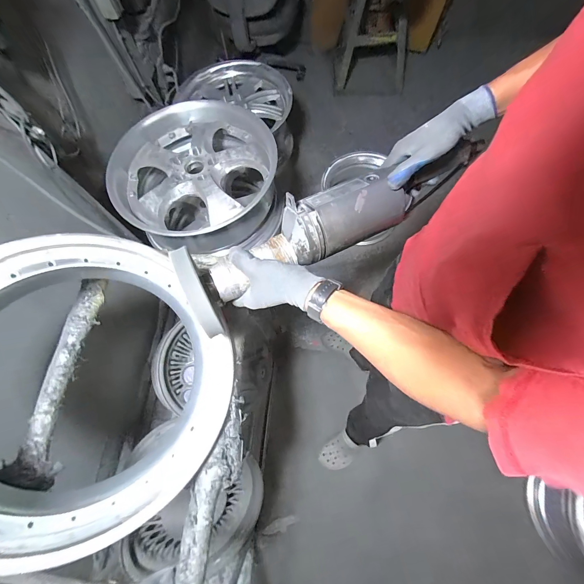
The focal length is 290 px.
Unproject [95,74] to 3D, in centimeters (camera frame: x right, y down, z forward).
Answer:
(-62.2, -68.7, 84.7)

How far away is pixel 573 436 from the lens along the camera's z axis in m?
0.164

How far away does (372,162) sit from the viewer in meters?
1.300

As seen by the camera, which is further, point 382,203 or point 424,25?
point 424,25

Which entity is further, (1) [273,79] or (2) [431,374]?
(1) [273,79]

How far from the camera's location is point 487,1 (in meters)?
1.420

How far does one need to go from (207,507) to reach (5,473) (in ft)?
1.102

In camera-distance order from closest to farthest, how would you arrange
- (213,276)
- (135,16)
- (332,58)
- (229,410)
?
(213,276)
(229,410)
(135,16)
(332,58)

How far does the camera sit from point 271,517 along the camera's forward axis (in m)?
1.040

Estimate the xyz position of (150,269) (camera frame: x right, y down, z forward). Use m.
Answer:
(-0.252, -0.041, 0.495)

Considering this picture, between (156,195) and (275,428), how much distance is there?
916 mm

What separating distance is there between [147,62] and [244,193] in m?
0.570

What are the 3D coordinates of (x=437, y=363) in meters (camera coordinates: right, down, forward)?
(0.149, 0.073, 0.303)

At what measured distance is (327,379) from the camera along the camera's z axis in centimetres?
121.8

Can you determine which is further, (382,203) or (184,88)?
(184,88)

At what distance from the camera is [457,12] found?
4.642ft

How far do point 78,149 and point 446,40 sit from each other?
6.220 ft

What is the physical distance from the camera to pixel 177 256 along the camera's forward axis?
1.393ft

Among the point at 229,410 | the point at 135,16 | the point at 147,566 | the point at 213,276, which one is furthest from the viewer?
the point at 135,16

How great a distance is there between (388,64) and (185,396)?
1.916m

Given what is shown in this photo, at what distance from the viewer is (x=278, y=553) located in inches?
40.30

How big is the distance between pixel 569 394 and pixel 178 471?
19.25 inches

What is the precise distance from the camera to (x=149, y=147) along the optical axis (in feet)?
2.684
